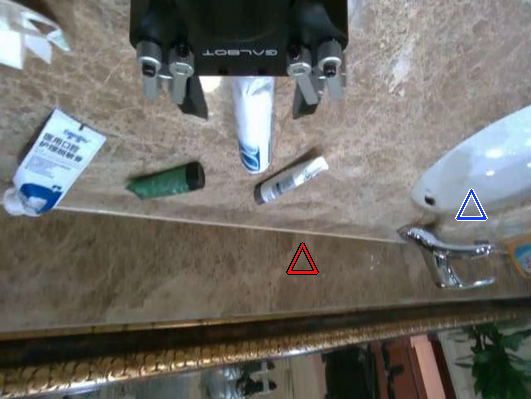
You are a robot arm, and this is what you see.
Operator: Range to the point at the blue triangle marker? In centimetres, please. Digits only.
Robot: 66.2
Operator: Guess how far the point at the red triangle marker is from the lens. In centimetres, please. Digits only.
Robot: 56.1
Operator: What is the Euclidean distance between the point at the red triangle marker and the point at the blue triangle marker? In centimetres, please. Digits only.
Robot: 45.2
